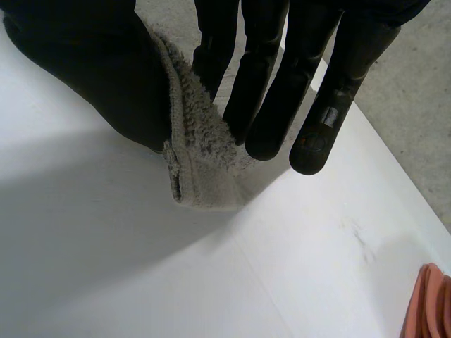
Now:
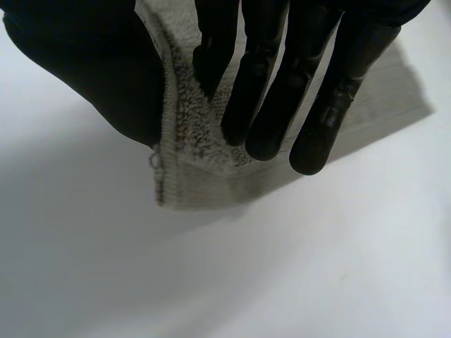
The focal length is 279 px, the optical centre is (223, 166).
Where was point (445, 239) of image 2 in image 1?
[373, 272]
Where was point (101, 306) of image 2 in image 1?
out of view
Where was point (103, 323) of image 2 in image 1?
out of view
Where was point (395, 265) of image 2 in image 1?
[332, 318]
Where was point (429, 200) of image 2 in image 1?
[352, 233]
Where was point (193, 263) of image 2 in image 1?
out of view
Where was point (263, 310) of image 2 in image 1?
out of view
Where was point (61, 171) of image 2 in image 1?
out of view
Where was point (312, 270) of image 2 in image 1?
out of view
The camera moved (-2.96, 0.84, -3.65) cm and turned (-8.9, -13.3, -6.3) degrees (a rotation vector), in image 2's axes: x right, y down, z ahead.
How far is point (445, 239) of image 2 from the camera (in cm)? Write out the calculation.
In image 1: (373, 272)
Lens distortion: small
With the camera's turn undone = (373, 272) rotated by (8.9, 13.3, 6.3) degrees = (446, 259)
Shift in y = 259 - 239 = 20 px
Pixels from centre = 259 - 166 = 93 px
Depth = (focal length * move down - pixels from centre * move ahead) / shift = (279 * 0.84 - 93 * (-3.65)) / 20 = (234.36 - (-339.45)) / 20 = 573.81 / 20 = 28.7 cm
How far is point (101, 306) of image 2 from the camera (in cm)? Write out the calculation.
In image 1: out of view, so can't triangulate
Depth: about 13.8 cm
